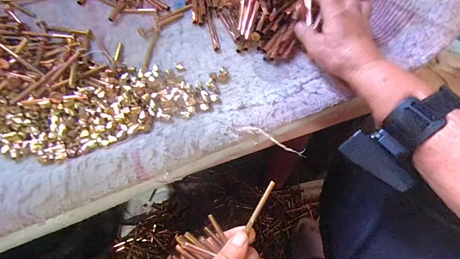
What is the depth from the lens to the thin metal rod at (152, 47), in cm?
33.9
